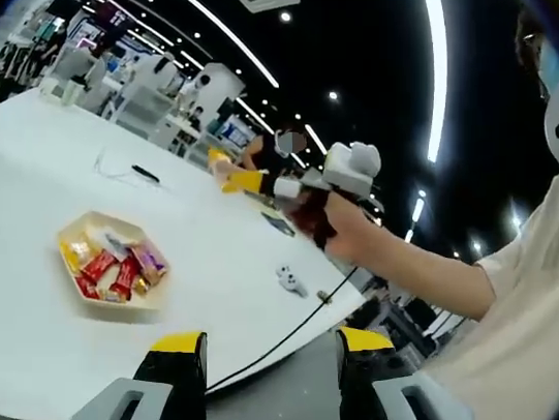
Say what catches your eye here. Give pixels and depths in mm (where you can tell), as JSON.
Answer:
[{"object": "beige hexagonal container", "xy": [96, 216], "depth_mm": 293}, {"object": "black cable", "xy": [283, 340]}, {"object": "white table", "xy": [27, 161]}]

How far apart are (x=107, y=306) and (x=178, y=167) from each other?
927mm

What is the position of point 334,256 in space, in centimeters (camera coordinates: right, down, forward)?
(7.4, 6.1, 28.5)

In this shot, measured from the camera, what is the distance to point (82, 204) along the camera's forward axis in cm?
31.1

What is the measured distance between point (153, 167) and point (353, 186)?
0.798m

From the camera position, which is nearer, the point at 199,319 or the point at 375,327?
the point at 199,319

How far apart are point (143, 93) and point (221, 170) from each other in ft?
5.873

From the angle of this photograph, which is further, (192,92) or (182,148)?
(192,92)

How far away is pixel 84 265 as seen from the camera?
0.699ft

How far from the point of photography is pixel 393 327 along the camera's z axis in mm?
2428

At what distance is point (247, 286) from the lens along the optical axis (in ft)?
1.859

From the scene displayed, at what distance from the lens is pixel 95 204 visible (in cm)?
34.9

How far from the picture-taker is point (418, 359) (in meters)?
1.758

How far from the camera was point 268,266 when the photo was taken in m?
0.797

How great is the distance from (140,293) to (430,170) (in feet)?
13.645

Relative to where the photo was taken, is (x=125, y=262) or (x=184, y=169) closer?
(x=125, y=262)

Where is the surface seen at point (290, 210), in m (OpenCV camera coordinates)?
(0.016, 0.001, 0.302)

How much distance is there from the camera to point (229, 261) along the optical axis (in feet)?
2.013
